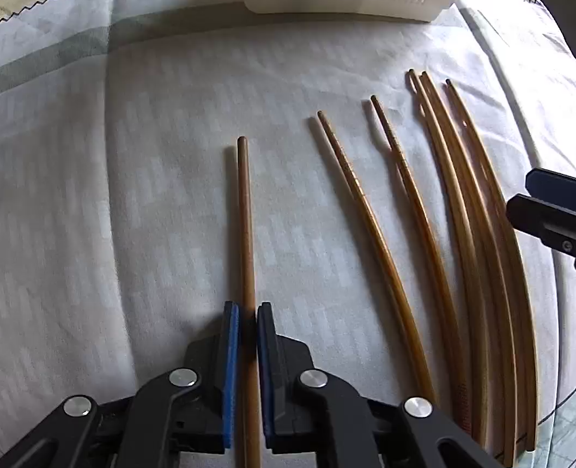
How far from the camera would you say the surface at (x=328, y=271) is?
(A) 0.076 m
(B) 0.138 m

(B) 0.138 m

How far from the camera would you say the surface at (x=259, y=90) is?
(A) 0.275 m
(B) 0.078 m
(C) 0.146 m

(C) 0.146 m

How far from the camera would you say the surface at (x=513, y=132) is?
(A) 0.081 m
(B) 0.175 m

(B) 0.175 m

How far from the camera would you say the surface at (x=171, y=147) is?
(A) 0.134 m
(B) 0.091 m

(A) 0.134 m

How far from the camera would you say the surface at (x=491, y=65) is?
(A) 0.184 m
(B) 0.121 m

(A) 0.184 m

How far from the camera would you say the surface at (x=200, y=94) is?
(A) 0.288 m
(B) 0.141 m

(B) 0.141 m

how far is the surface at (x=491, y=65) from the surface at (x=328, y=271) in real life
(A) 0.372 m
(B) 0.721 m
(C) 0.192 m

(C) 0.192 m

